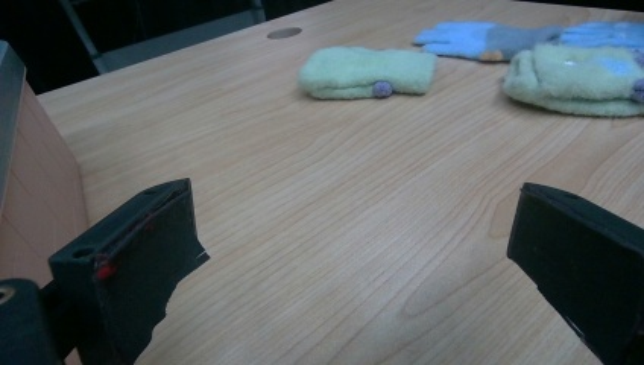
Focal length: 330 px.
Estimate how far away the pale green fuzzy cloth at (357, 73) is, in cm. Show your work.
True size ≈ 10.7 cm
Opposite edges: (299, 73), (432, 73)
Size in pixels = 432 - 299 = 133 px
Distance = focal length * true size / size in pixels = 330 * 10.7 / 133 = 26.5 cm
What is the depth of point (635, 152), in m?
0.180
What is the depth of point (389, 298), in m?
0.135
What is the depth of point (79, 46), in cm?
96.7
